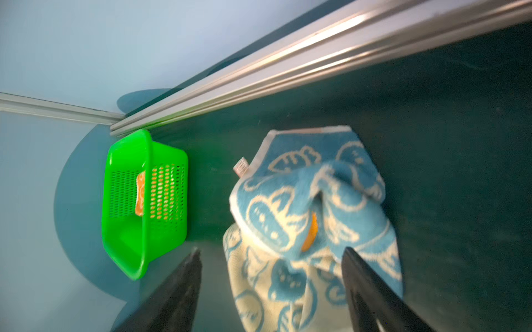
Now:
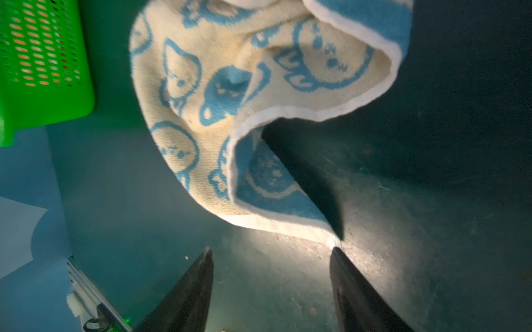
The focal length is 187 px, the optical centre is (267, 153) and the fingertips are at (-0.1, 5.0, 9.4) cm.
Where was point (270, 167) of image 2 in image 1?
out of view
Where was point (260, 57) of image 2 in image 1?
[309, 273]
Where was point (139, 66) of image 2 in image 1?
[232, 258]
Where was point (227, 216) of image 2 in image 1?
out of view
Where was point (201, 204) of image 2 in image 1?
out of view
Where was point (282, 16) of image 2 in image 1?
[321, 254]
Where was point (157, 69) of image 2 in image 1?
[242, 256]
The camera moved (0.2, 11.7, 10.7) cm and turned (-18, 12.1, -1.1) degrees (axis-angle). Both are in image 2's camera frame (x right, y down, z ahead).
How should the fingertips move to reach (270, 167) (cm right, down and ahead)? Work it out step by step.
Match in image 1: out of view, so can't triangulate
Estimated depth ≈ 13.7 cm
Right of the camera = (x − centre x) × depth ÷ focal length = (270 − 267) × 13.7 ÷ 187 = 0.2 cm
Down from the camera = (y − centre y) × depth ÷ focal length = (167 − 153) × 13.7 ÷ 187 = 1.0 cm
From the fingertips = (right, down, depth) − fingertips = (0.2, 1.0, 13.7) − (-0.1, 5.0, 9.4) = (0.3, -4.0, 4.3) cm
Would closing now pinch that exact spot? no
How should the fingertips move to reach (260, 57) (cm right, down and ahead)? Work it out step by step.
Match in image 1: (309, 273)
Lens distortion: small, but non-square pixels can throw off triangulation
Estimated depth ≈ 12.0 cm
Right of the camera ≈ -0.4 cm
Down from the camera ≈ -5.8 cm
From the fingertips = (right, down, depth) − fingertips = (-0.4, -5.8, 12.0) − (-0.1, 5.0, 9.4) = (-0.3, -10.8, 2.6) cm
Would closing now pinch that exact spot? no
